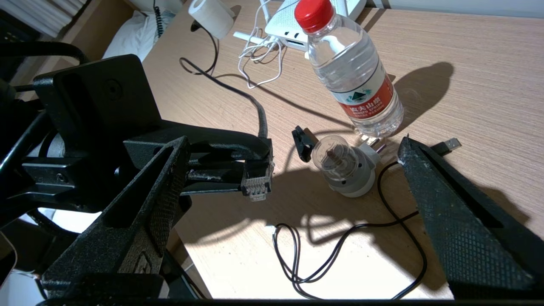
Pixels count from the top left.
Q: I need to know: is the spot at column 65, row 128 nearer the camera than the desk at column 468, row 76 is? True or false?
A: true
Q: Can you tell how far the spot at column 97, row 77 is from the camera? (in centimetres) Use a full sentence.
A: The z-distance from the camera to the spot at column 97, row 77 is 13.9 cm.
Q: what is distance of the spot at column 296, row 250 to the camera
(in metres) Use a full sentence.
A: The camera sees the spot at column 296, row 250 at a depth of 0.371 m.
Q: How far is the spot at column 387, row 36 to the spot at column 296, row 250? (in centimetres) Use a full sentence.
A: The straight-line distance between the spot at column 387, row 36 and the spot at column 296, row 250 is 35.7 cm.
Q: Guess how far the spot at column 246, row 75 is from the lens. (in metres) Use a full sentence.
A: The z-distance from the camera to the spot at column 246, row 75 is 0.620 m.
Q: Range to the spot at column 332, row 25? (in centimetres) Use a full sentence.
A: The camera sees the spot at column 332, row 25 at a depth of 24.6 cm.
